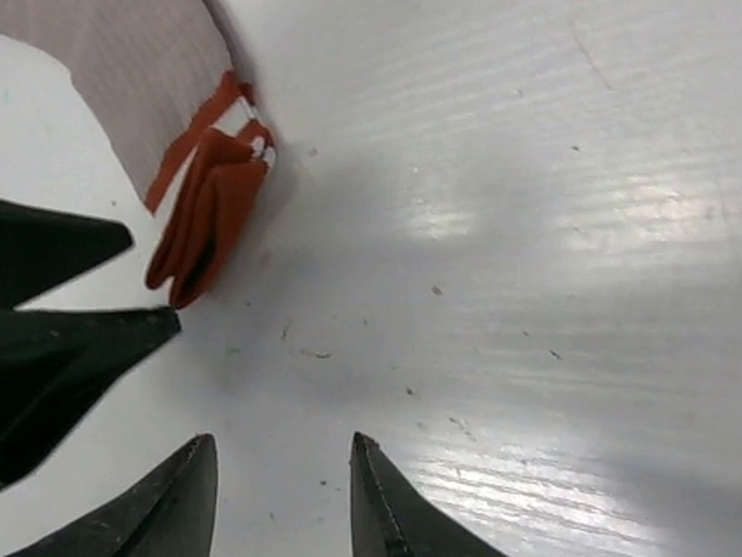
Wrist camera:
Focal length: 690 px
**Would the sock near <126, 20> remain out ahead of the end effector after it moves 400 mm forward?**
No.

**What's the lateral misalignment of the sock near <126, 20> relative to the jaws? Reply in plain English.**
The horizontal offset in the image from the tool tip to the sock near <126, 20> is 74 mm left.

